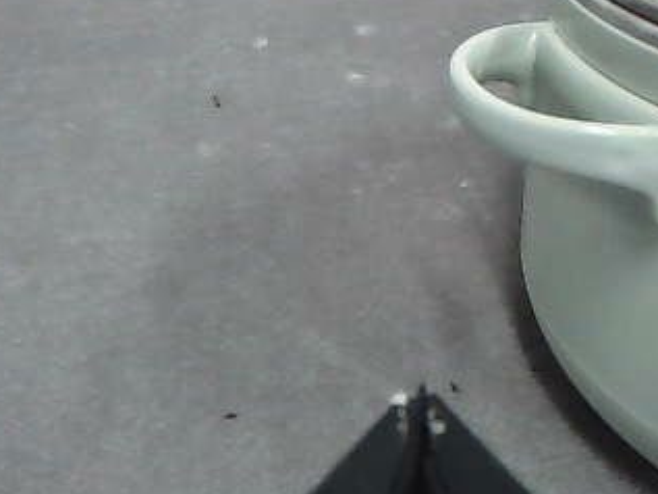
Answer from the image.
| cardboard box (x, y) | no cardboard box in this image |
